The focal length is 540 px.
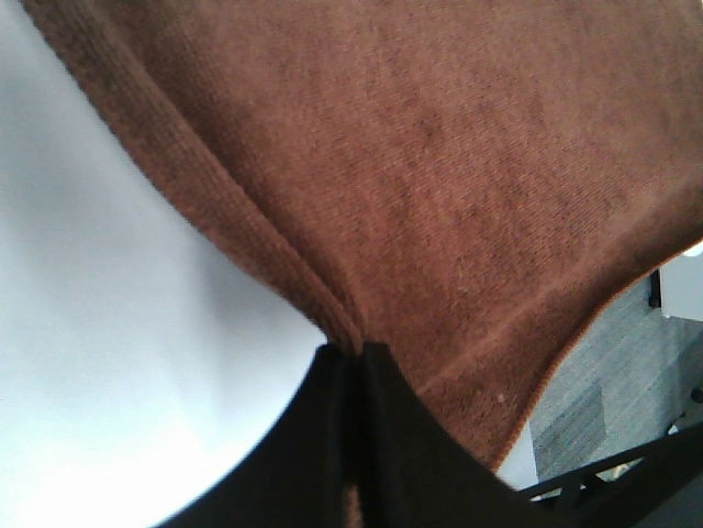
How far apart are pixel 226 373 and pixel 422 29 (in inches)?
5.38

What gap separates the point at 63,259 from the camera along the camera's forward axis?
0.142 meters

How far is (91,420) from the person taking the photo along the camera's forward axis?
0.152 meters

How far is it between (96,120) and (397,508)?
4.89 inches

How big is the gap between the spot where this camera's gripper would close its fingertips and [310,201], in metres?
0.064

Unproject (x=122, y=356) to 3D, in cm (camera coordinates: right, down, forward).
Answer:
(-6.4, 3.3, 15.4)

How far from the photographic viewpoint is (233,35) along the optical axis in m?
0.156

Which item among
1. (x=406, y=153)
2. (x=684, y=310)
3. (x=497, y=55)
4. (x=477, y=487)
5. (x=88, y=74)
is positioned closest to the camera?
(x=477, y=487)

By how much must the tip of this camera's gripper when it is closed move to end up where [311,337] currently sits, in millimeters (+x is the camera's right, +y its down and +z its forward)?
(-13, 3, 71)

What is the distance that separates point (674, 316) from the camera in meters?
1.759

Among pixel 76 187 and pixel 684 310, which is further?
pixel 684 310

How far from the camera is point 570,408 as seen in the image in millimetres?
1559

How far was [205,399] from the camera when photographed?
0.171 metres

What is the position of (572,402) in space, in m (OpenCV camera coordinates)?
(0.638, 0.463, 1.562)

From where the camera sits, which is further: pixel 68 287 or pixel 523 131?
pixel 523 131

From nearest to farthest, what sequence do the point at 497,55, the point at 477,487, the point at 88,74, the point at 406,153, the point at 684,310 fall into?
the point at 477,487 < the point at 88,74 < the point at 406,153 < the point at 497,55 < the point at 684,310

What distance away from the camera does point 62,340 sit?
144mm

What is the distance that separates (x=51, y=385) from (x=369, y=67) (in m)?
0.134

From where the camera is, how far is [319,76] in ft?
0.561

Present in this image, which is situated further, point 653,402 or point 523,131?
point 653,402

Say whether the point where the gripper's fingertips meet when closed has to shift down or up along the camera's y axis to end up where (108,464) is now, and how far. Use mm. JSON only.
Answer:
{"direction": "down", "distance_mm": 32}

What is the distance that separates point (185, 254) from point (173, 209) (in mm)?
14

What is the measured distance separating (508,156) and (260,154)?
0.107 m

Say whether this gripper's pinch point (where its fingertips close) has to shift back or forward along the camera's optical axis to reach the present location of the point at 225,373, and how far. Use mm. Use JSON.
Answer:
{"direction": "forward", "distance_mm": 53}

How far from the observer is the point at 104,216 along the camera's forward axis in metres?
0.147

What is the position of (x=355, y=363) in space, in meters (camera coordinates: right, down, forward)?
(0.001, 0.024, 0.106)

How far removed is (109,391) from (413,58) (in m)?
0.145
